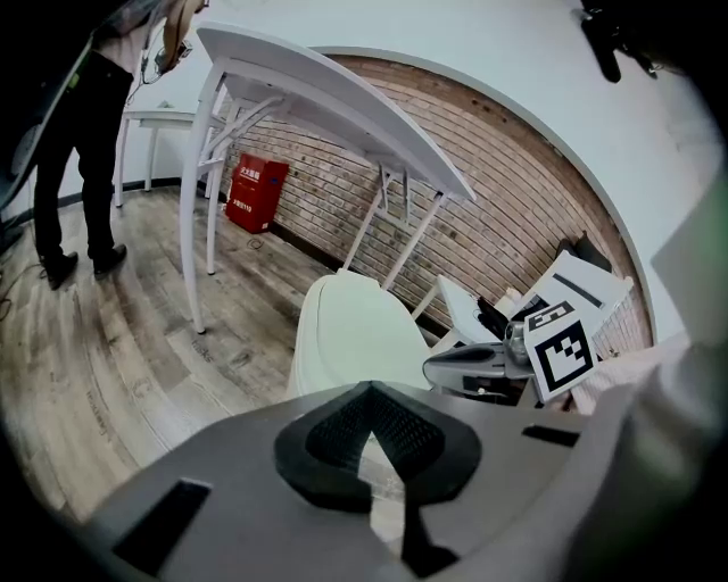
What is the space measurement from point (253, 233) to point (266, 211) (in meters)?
0.190

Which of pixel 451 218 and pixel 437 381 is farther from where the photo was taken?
pixel 451 218

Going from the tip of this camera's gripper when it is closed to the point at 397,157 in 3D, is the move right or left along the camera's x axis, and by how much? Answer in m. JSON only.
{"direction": "right", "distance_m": 0.091}

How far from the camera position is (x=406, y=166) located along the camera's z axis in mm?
490

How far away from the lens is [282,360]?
540 mm

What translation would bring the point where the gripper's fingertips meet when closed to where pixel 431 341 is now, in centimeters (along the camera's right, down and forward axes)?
(42.5, 26.6, 96.3)

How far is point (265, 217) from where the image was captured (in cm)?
112.1

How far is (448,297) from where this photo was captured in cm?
50.5

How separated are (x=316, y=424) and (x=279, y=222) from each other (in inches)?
57.41

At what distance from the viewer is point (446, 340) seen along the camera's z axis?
0.418 metres

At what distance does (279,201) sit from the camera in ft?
3.733

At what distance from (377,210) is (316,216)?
0.481m

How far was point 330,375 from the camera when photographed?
174 mm

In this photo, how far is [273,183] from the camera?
99.3cm

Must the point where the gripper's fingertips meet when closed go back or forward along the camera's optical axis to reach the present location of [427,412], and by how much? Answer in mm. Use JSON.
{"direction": "back", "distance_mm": 45}

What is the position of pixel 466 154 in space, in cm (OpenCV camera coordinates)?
(54.6, -75.9, 69.8)

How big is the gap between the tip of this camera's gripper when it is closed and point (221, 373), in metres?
0.565

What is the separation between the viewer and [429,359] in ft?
0.685

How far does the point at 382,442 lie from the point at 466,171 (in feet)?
3.728

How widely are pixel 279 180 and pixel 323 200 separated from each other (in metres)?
0.384

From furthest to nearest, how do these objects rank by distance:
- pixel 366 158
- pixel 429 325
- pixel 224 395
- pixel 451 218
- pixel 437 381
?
1. pixel 429 325
2. pixel 451 218
3. pixel 366 158
4. pixel 224 395
5. pixel 437 381

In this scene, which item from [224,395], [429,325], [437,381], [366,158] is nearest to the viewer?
[437,381]

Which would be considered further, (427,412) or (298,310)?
(298,310)

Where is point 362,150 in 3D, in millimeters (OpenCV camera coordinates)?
(-17, -616, 612)

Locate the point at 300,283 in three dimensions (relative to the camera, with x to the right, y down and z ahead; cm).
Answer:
(-36.8, -5.6, 93.1)

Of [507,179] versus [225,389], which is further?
[507,179]

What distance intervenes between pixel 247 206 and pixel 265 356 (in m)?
1.094
